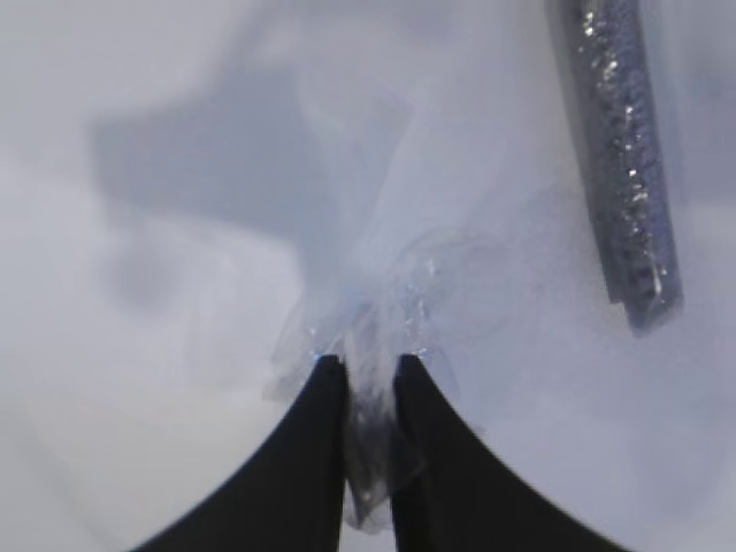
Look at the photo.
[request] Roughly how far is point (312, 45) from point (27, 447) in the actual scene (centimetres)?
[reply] It's about 14 centimeters.
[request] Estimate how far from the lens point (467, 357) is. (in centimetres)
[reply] 16 centimeters.
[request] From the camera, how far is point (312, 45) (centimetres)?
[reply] It's about 12 centimeters away.
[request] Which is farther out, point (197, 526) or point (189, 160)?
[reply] Probably point (189, 160).
